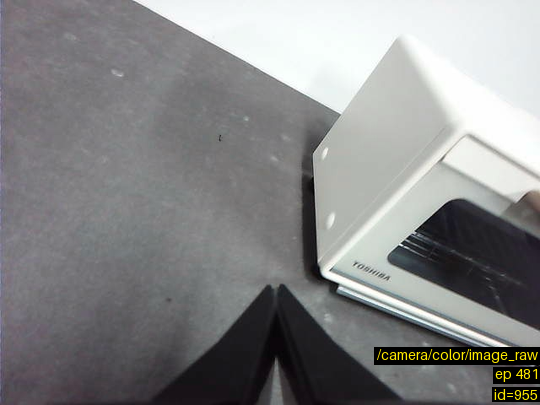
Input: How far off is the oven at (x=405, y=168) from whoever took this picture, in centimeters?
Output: 29.4 centimeters
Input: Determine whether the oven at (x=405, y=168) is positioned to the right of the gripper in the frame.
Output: Yes
